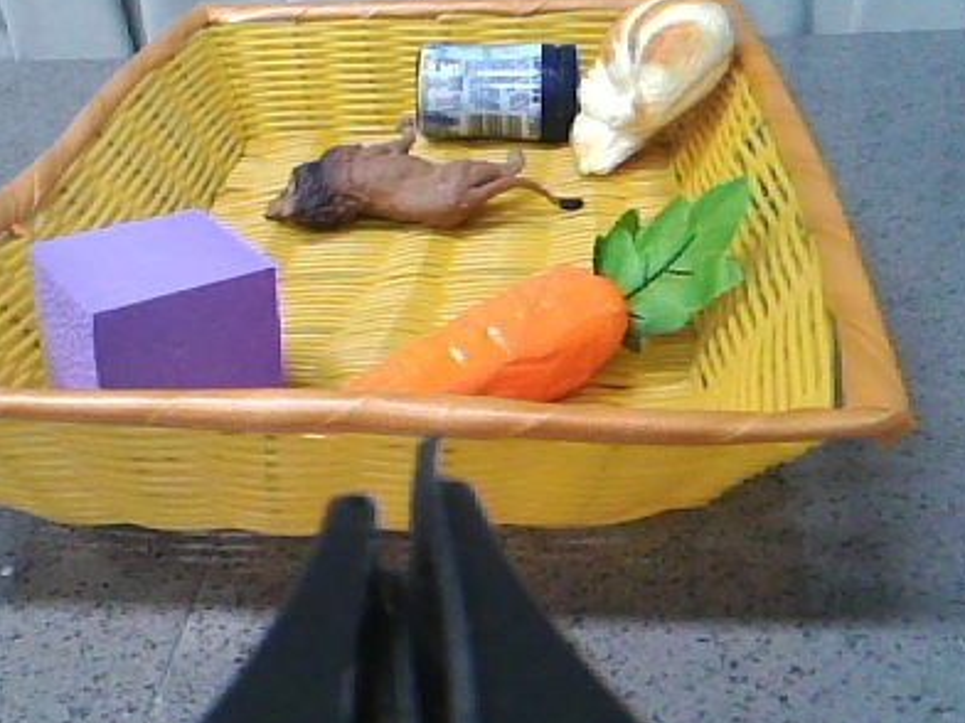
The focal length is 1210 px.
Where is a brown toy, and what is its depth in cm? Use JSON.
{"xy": [353, 183], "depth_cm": 52.9}
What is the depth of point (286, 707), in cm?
7.7
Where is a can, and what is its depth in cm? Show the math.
Position in the image: (478, 89)
Opposite edges: (498, 45), (498, 138)
Apparent size = 138 - 45 = 93 px
Real size ≈ 4.6 cm
Distance = focal length · real size / apparent size = 1210 · 4.6 / 93 = 59.8 cm
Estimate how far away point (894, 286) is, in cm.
47.6
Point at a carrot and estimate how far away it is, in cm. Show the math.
Position in the image: (532, 343)
Opposite edges: (540, 273), (597, 368)
Apparent size = √((597 - 540)² + (368 - 273)²) = 111 px
Real size ≈ 3.5 cm
Distance = focal length · real size / apparent size = 1210 · 3.5 / 111 = 38.2 cm
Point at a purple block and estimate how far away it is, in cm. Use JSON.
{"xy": [151, 303], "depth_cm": 33.6}
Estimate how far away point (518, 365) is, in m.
0.360
